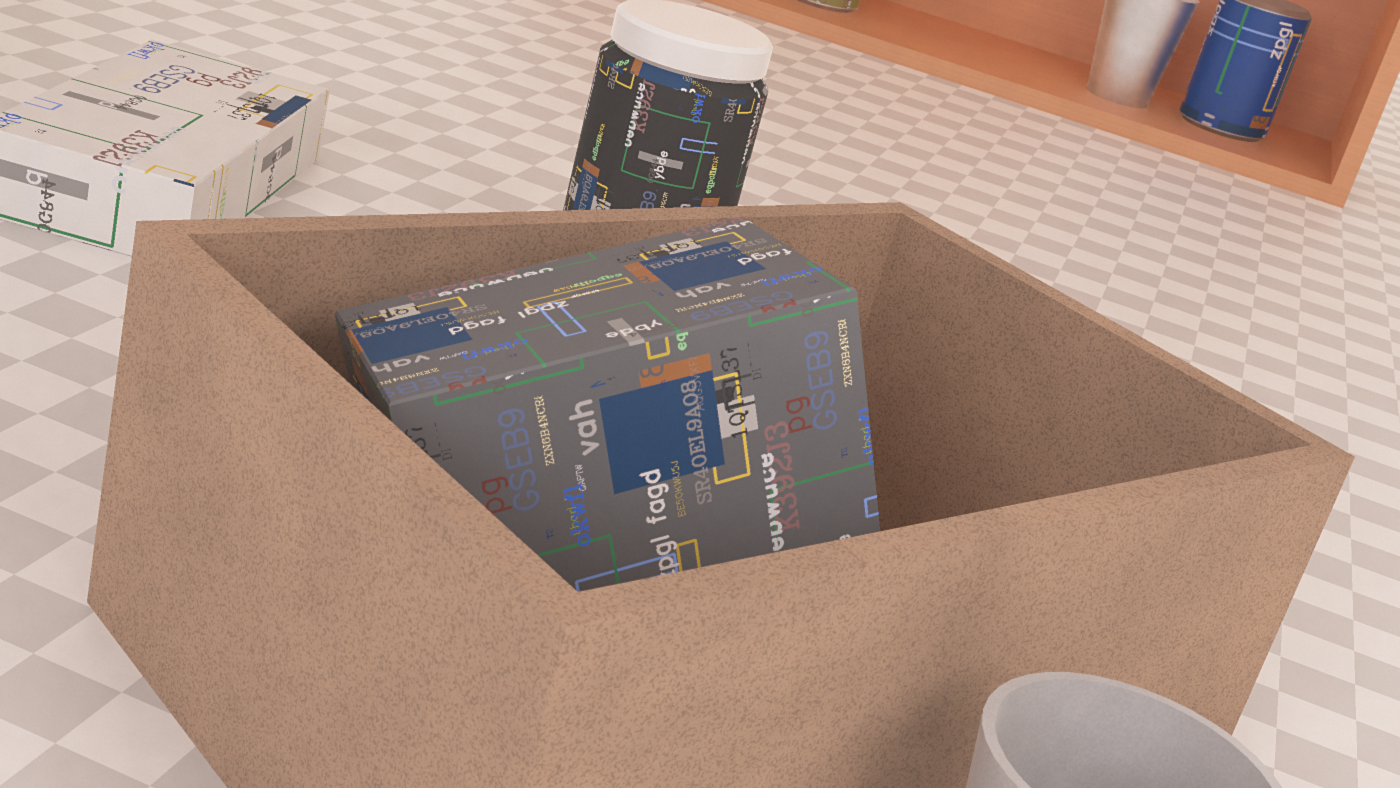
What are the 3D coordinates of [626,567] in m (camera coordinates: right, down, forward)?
(-0.019, 0.045, 0.466)

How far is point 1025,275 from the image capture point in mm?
630

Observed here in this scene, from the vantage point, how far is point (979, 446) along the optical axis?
2.112 feet

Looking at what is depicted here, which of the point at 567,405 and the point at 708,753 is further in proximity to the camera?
the point at 567,405

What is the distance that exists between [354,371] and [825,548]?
0.497 ft

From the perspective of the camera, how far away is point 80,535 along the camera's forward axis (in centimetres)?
55.5

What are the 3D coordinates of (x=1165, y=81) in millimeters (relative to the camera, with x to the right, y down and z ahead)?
(414, -278, 1600)

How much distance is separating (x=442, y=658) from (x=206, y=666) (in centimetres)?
11.4

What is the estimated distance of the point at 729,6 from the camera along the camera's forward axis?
1515 millimetres

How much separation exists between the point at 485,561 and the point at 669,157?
0.385m

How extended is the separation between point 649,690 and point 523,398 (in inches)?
3.73

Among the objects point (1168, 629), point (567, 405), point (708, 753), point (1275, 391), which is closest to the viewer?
point (708, 753)

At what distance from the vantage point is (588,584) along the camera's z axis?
0.463 meters

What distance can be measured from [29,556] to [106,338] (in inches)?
6.29

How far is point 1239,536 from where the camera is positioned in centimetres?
52.1

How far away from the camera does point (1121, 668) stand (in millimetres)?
512

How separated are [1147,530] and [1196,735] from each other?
0.213 ft

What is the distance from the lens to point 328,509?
41.4 centimetres

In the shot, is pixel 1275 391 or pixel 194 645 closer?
pixel 194 645

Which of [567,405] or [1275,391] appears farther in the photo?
[1275,391]

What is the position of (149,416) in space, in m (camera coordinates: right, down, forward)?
(-0.147, 0.006, 0.482)

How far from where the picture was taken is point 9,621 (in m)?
0.507

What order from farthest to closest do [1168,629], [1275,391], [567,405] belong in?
1. [1275,391]
2. [1168,629]
3. [567,405]
